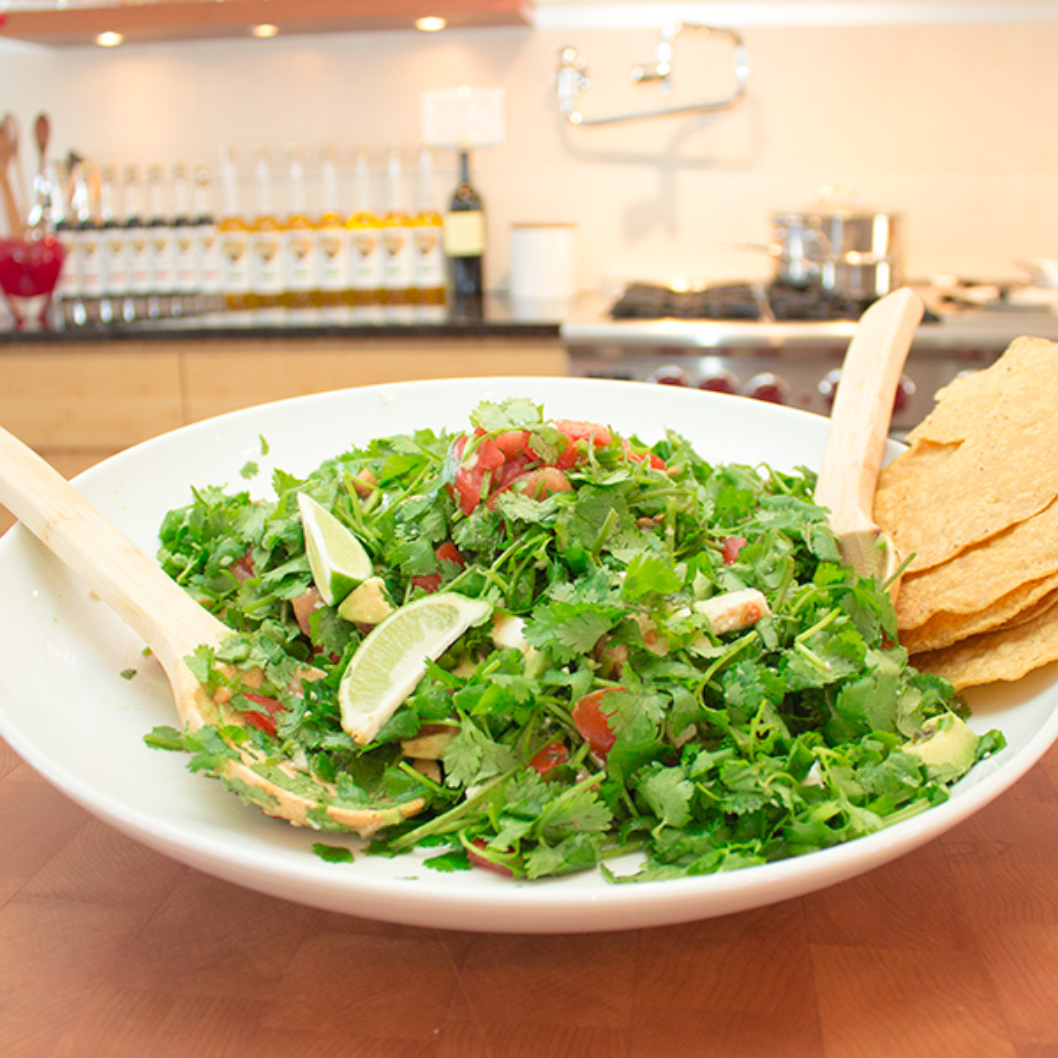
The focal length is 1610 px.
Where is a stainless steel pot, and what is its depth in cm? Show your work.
Pixel: (838, 251)
Opposite edges: (773, 244), (900, 260)
Apparent span = √((900 - 773)² + (260 - 244)²) = 128 px
True span ≈ 22.8 cm
Depth = focal length × true span / apparent span = 1610 × 22.8 / 128 = 286.8 cm
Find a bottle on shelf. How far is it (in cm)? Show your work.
Pixel: (397, 245)
Opposite edges: (394, 149), (399, 320)
Apparent span = √((399 - 394)² + (320 - 149)²) = 171 px
True span ≈ 31.6 cm
Depth = focal length × true span / apparent span = 1610 × 31.6 / 171 = 297.5 cm
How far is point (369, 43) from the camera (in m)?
3.12
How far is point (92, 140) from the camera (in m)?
3.26
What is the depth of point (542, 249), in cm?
299.5
